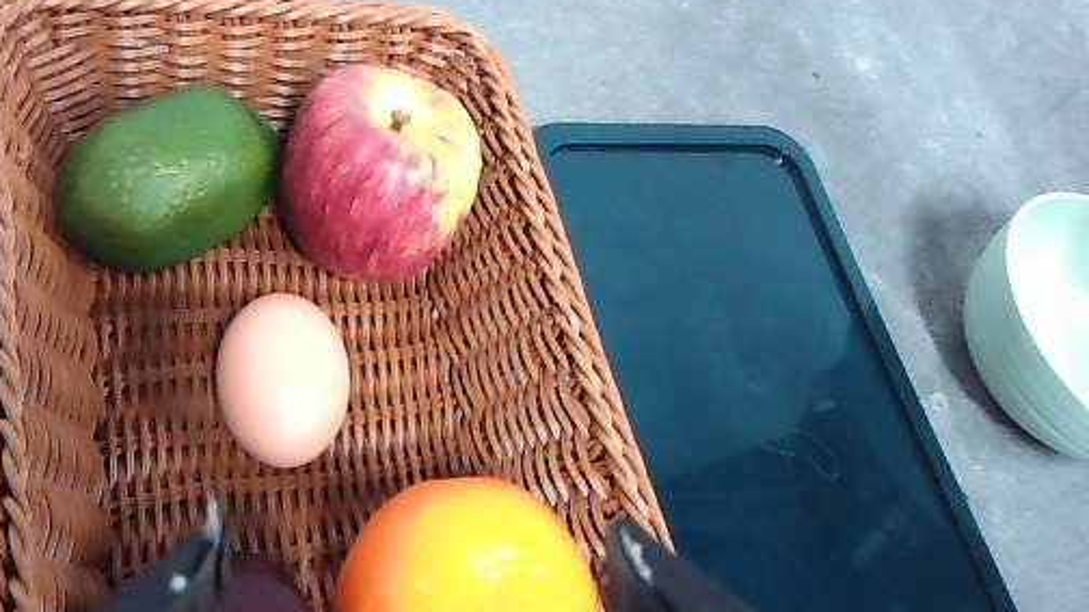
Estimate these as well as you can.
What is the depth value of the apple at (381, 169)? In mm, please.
Roughly 328 millimetres from the viewpoint.

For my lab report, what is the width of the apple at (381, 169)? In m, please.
Around 0.069 metres across.

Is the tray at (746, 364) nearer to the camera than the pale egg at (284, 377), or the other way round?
Going with the pale egg.

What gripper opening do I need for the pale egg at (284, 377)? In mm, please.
44 millimetres or so.

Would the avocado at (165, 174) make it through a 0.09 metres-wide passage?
Yes

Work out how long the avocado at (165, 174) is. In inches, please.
Probably 3.1 inches.

